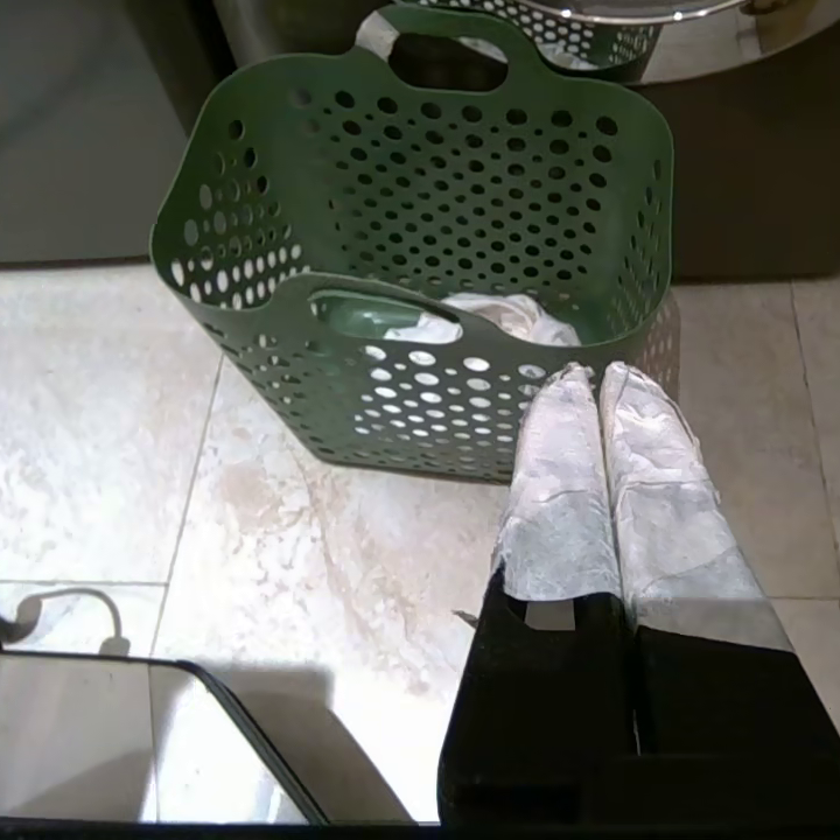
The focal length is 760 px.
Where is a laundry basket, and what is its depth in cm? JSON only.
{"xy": [357, 179], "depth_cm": 73.2}
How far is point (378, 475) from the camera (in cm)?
78.1
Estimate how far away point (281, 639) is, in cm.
70.1
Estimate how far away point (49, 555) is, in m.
0.734
